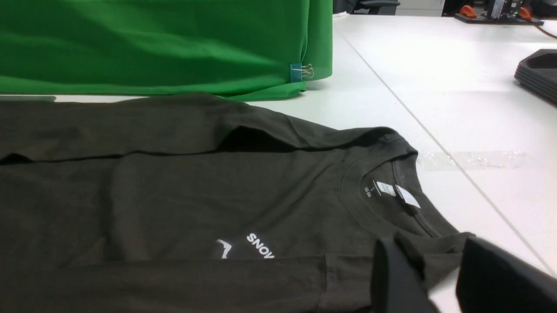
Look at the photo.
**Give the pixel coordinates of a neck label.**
407,196

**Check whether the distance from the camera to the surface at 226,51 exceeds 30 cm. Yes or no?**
yes

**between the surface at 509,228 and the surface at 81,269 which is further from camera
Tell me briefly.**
The surface at 509,228, it's more distant.

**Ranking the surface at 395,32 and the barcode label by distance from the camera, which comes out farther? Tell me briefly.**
I can't spot any barcode label.

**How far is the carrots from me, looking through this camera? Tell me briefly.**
This photo doesn't show any carrots.

